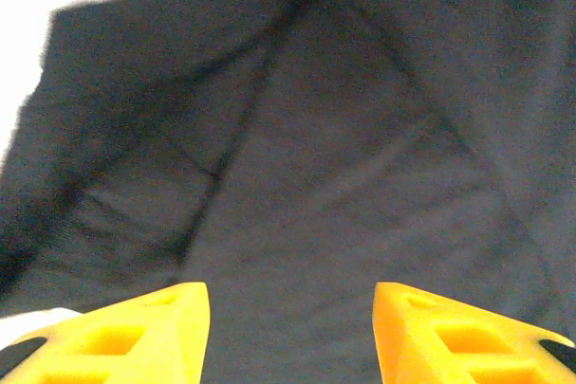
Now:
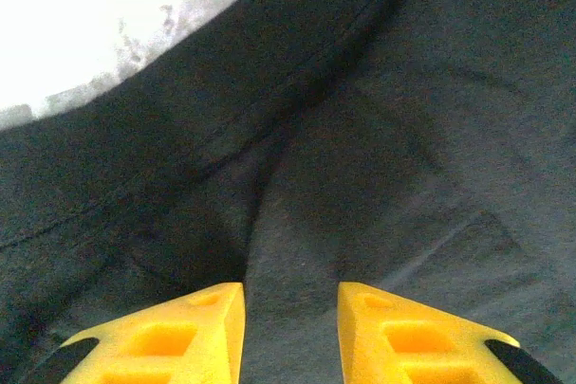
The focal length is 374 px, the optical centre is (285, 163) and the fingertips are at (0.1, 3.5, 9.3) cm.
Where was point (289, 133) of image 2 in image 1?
[282, 39]
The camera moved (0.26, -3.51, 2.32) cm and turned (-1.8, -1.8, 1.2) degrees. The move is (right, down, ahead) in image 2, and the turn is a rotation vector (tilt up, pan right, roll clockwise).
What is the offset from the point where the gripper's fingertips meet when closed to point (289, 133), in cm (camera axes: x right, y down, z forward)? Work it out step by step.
Same point in image 1: (282, 39)
Lens distortion: small
With the camera's turn undone = (282, 39) rotated by (1.8, 1.8, -1.2) degrees = (291, 26)
Parallax in y = 26 − 133 = -107 px
Pixels from centre = 26 − 163 = -137 px
Depth = (focal length × move down − pixels from centre × move ahead) ÷ parallax = (374 × (-3.51) − (-137) × 2.32) ÷ (-107) = (-1312.74 − (-317.84)) ÷ (-107) = -994.9 ÷ (-107) = 9.3 cm
Right of the camera = (x − centre x) × depth ÷ focal length = (289 − 285) × 9.3 ÷ 374 = 0.1 cm
Down from the camera = (y − centre y) × depth ÷ focal length = (133 − 163) × 9.3 ÷ 374 = -0.7 cm
From the fingertips = (right, down, depth) − fingertips = (0.1, -0.7, 9.3) − (0.1, 3.5, 9.3) = (0.0, -4.2, 0.0) cm
Between the fingers? no
